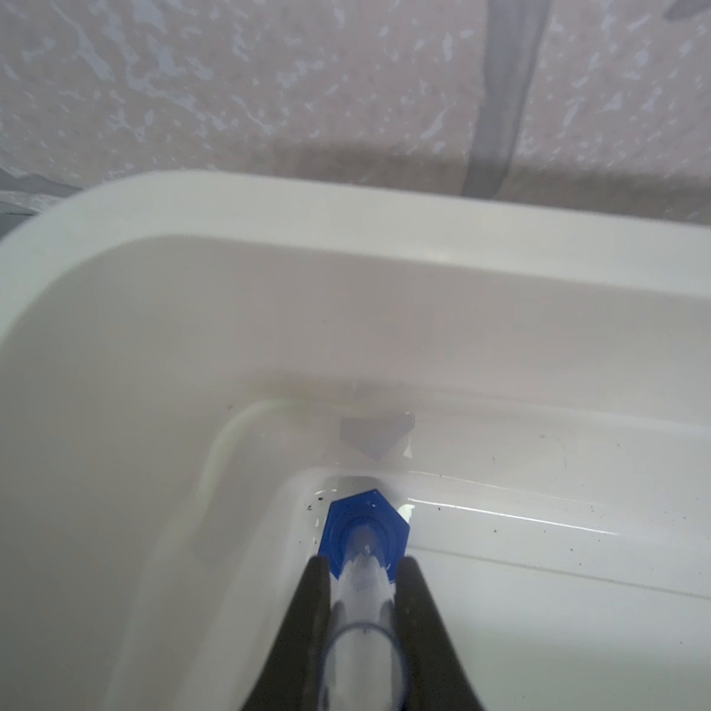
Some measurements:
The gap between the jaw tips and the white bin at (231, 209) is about 8.1 cm.
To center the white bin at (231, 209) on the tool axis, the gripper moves 2.1 cm left and 7.8 cm up.
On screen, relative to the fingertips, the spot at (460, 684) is lower.
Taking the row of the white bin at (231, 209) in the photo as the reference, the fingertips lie below it.
